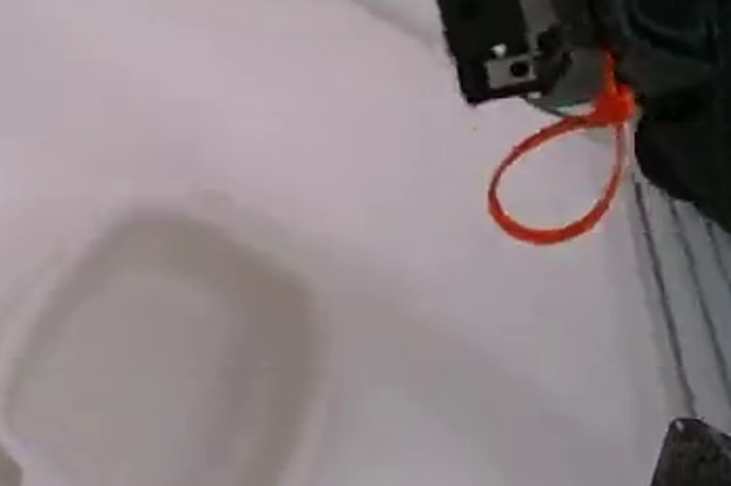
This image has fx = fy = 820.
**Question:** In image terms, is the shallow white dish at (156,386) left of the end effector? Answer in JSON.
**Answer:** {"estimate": true}

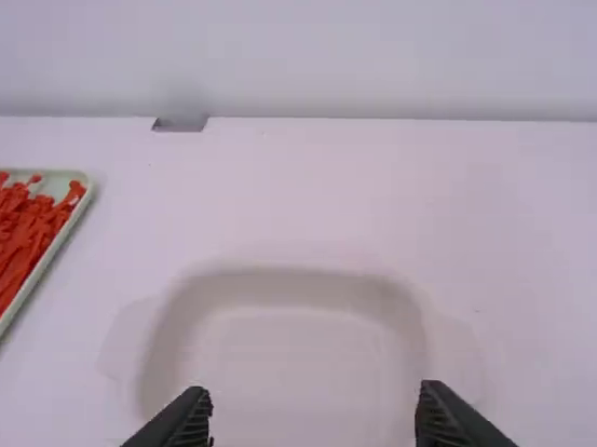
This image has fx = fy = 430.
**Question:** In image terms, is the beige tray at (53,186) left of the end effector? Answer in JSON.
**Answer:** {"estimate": true}

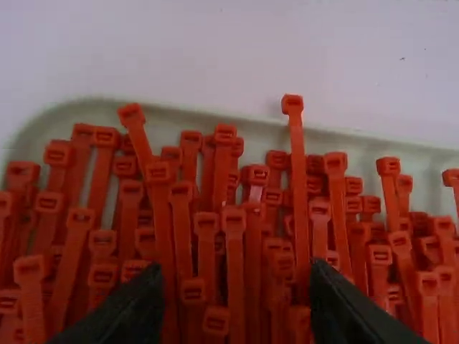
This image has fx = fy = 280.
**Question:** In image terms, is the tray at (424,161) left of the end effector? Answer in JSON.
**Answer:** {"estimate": false}

